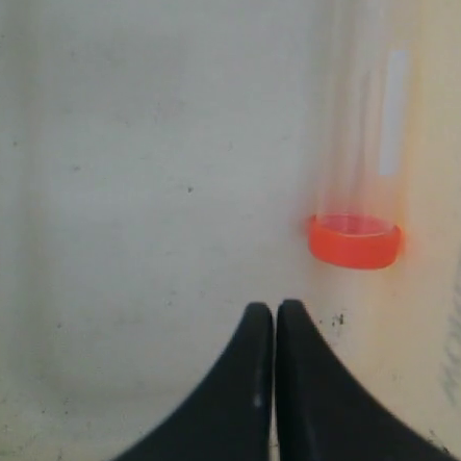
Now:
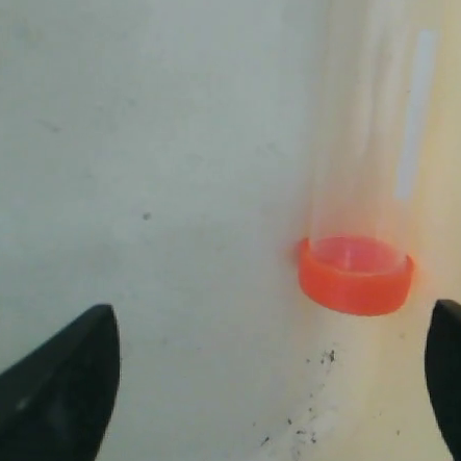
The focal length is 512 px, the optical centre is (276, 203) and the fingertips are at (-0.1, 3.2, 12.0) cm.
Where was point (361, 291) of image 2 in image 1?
[359, 249]
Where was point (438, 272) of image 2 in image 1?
[418, 234]
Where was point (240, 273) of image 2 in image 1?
[261, 240]
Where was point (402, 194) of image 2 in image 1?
[388, 174]
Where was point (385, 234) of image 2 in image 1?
[375, 205]
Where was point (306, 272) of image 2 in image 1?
[314, 237]
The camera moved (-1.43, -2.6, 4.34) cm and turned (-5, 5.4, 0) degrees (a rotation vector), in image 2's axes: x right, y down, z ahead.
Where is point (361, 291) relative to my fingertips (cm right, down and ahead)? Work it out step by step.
In image 1: (359, 249)
Lens distortion: small
With the camera's turn undone = (359, 249) rotated by (5, -5.4, 0) degrees = (310, 204)
Shift in y = 204 - 291 = -87 px
Pixels from centre = 204 - 203 = 1 px
Depth = (focal length * move down - pixels from centre * move ahead) / shift = (512 * (-2.6) - 1 * 4.34) / (-87) = (-1331.2 - 4.34) / (-87) = -1335.54 / (-87) = 15.4 cm
Right of the camera = (x - centre x) * depth / focal length = (361 - 276) * 15.4 / 512 = 2.6 cm
Down from the camera = (y - centre y) * depth / focal length = (291 - 203) * 15.4 / 512 = 2.6 cm
Offset = (right, down, depth) - fingertips = (2.6, 2.6, 15.4) - (-0.1, 3.2, 12.0) = (2.7, -0.6, 3.4) cm
Would closing now pinch that exact spot? no
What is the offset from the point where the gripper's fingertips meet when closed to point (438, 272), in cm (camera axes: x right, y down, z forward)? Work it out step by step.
In image 1: (418, 234)
Lens distortion: small
With the camera's turn undone = (418, 234) rotated by (5, -5.4, 0) degrees = (367, 189)
Shift in y = 189 - 272 = -83 px
Pixels from centre = 189 - 203 = -14 px
Depth = (focal length * move down - pixels from centre * move ahead) / shift = (512 * (-2.6) - (-14) * 4.34) / (-83) = (-1331.2 - (-60.76)) / (-83) = -1270.44 / (-83) = 15.3 cm
Right of the camera = (x - centre x) * depth / focal length = (438 - 276) * 15.3 / 512 = 4.8 cm
Down from the camera = (y - centre y) * depth / focal length = (272 - 203) * 15.3 / 512 = 2.1 cm
Offset = (right, down, depth) - fingertips = (4.8, 2.1, 15.3) - (-0.1, 3.2, 12.0) = (4.9, -1.1, 3.3) cm
Would closing now pinch that exact spot? no
